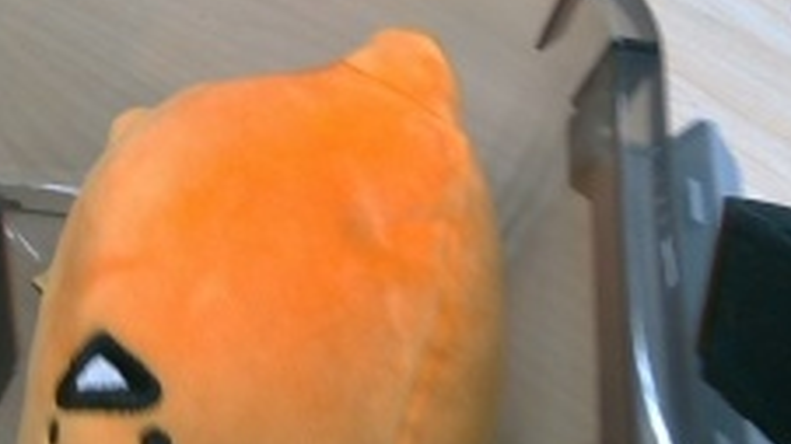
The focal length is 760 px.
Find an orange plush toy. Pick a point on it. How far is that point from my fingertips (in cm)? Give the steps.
Where the fingertips would meet: at (345, 218), depth: about 11.2 cm
Orange plush toy: at (281, 333), depth: about 14.1 cm
Ahead = object depth - fingertip depth = 14.1 - 11.2 = 2.9 cm
Right of the fingertips: about -1.0 cm
Down from the fingertips: about 2.3 cm
Distance = sqrt(ahead^2 + right^2 + down^2) = sqrt(2.9^2 + (-1.0)^2 + 2.3^2) = 3.8 cm
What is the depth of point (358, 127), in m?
0.171
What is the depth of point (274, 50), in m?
0.213
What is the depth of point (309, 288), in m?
0.145
